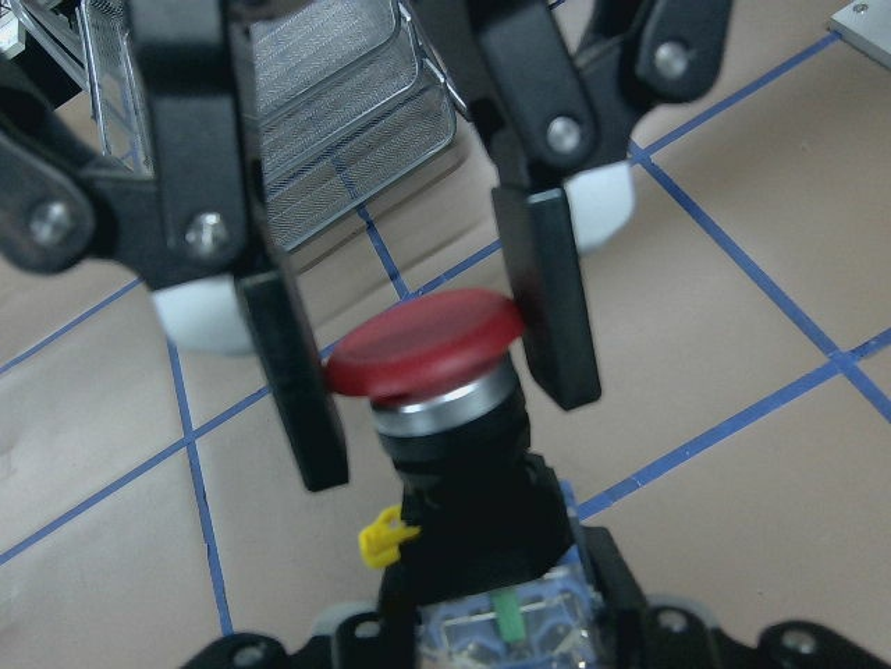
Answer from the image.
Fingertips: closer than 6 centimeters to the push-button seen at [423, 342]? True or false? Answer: false
